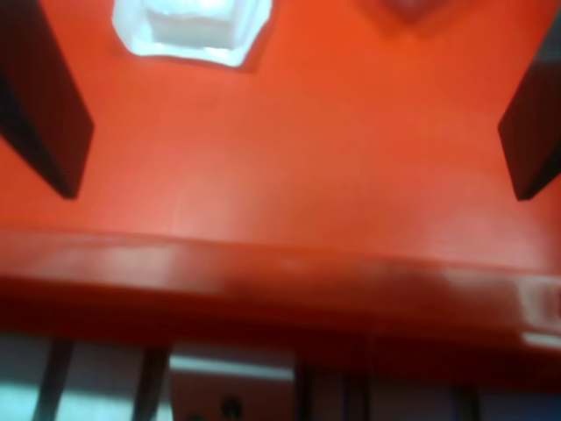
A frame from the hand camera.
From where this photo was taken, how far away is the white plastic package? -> roughly 0.268 m
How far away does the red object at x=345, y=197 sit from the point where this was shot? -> roughly 0.235 m
